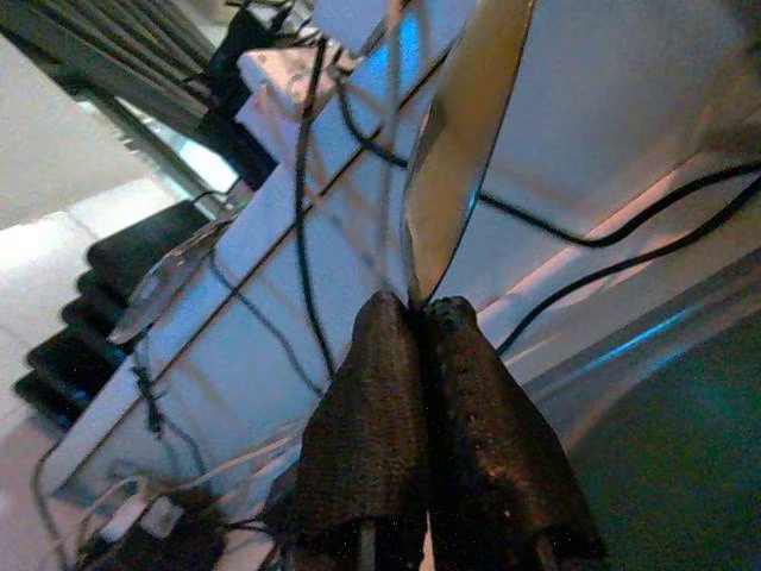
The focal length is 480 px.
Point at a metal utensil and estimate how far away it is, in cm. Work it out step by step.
Position in the image: (457, 143)
Edges: (423, 133), (490, 154)
Apparent span = √((490 - 423)² + (154 - 133)²) = 70 px
Actual span ≈ 1.4 cm
Distance from the camera = focal length × actual span / apparent span = 480 × 1.4 / 70 = 9.6 cm
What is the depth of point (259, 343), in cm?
43.3
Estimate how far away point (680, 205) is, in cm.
29.8
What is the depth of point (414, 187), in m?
0.09
